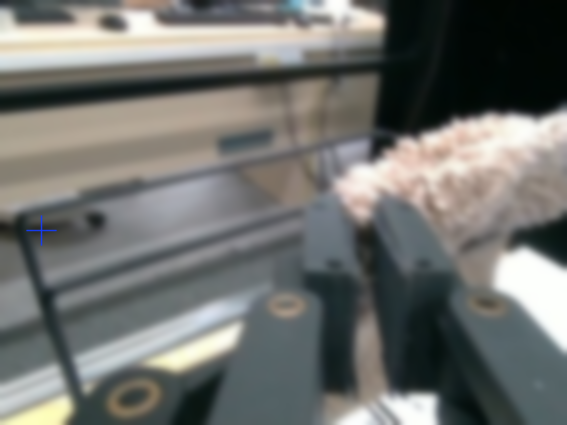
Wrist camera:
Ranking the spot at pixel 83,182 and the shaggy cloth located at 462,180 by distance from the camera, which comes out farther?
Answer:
The spot at pixel 83,182
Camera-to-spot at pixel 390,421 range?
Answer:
1.2 ft
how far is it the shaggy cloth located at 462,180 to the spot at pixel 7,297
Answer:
5.2 ft
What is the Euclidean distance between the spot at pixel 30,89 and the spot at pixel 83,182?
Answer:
1.7 ft
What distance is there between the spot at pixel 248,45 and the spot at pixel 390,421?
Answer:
4.0 ft
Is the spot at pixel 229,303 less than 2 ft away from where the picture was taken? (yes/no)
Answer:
No
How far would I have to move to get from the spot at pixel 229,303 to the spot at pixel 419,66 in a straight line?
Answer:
3.1 ft
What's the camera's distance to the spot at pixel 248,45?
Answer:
4.5 ft
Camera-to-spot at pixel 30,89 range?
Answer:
2.8 ft
